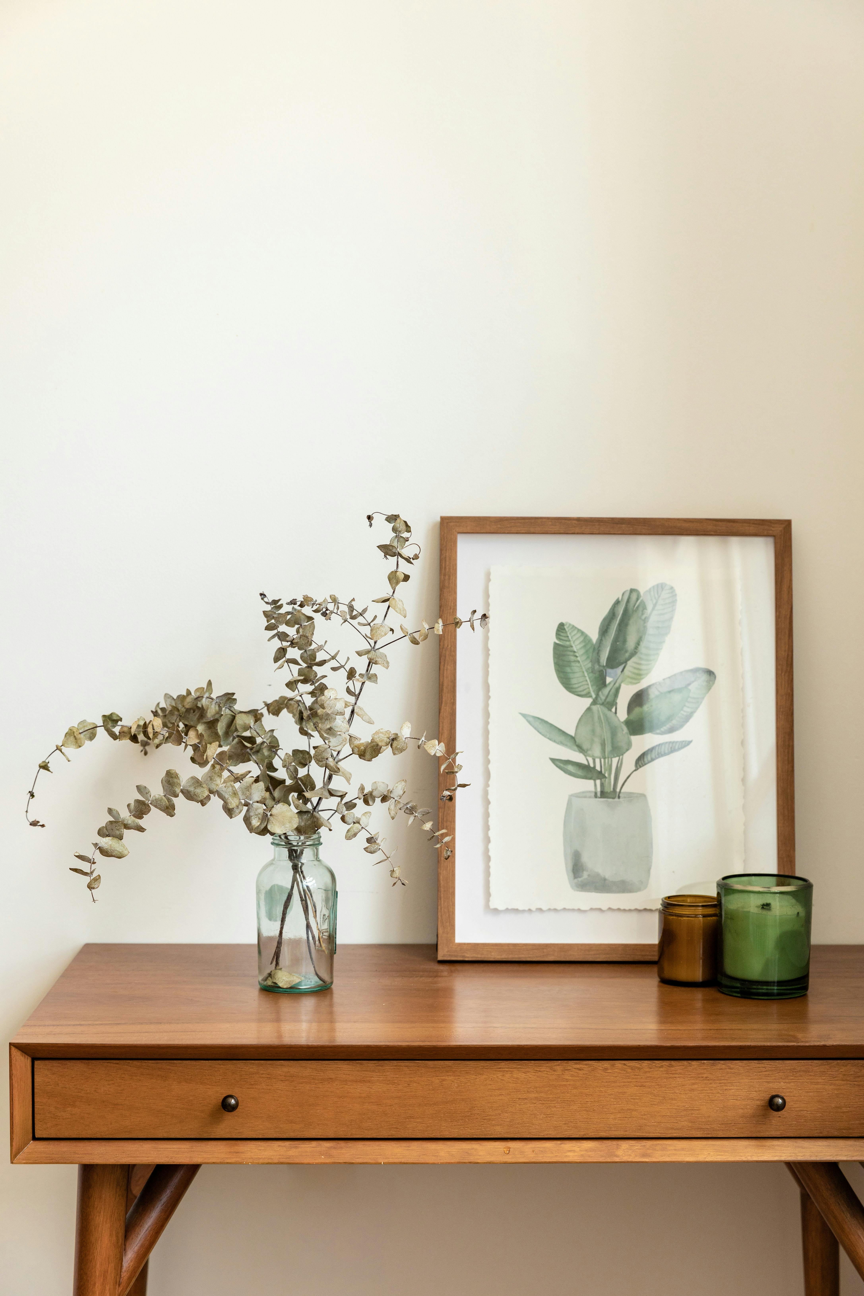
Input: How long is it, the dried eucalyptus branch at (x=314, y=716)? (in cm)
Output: 49.6 centimetres
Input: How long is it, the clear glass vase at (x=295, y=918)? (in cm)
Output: 16.5 centimetres
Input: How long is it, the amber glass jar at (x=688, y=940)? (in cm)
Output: 9.4 centimetres
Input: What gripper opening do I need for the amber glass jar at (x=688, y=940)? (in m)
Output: 0.061 metres
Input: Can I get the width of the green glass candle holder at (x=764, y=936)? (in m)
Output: 0.093 metres
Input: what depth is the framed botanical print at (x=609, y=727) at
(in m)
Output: 1.772 metres
